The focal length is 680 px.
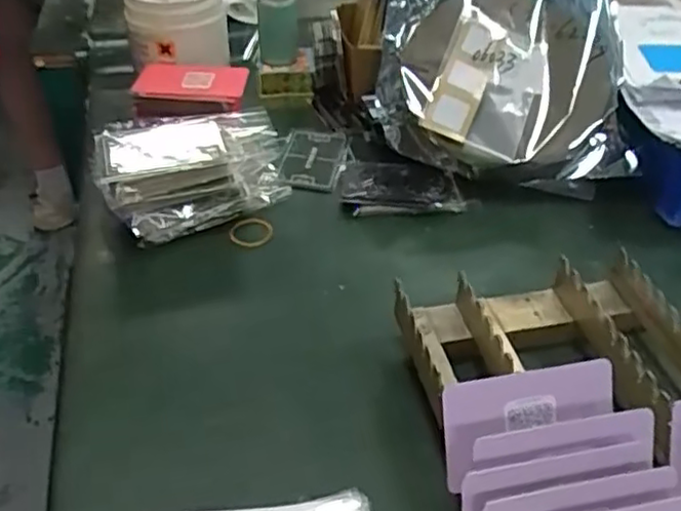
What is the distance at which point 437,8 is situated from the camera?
1.889 ft

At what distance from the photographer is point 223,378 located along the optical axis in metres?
0.42

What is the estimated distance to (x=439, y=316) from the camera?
1.452 ft

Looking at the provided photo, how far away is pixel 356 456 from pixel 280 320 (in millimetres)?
98

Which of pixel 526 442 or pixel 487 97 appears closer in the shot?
pixel 526 442

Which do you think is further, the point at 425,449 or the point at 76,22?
the point at 76,22

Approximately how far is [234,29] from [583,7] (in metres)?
0.37

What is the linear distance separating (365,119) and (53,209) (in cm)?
120.7

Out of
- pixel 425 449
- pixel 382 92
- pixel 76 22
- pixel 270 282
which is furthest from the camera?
pixel 76 22

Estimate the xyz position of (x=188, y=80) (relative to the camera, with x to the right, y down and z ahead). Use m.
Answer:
(-0.135, -0.155, 0.600)

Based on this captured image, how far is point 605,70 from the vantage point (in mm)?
545

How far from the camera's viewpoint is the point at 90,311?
46.1 cm

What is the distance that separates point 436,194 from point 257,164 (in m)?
0.14

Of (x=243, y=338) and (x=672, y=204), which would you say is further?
(x=672, y=204)

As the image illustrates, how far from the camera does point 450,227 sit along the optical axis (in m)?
0.54

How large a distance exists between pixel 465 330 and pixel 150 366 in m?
0.20

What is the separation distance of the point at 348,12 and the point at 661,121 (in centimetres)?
33.0

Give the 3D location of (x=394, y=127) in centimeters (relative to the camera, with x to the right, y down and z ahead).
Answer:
(4.5, -10.7, 57.0)

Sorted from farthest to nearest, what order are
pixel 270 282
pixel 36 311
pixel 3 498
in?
pixel 36 311
pixel 3 498
pixel 270 282

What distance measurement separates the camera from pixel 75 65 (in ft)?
2.36

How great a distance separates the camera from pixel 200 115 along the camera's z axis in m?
0.55

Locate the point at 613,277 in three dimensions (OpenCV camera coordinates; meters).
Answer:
(0.178, 0.014, 0.448)

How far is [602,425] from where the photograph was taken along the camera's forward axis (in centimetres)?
30.2
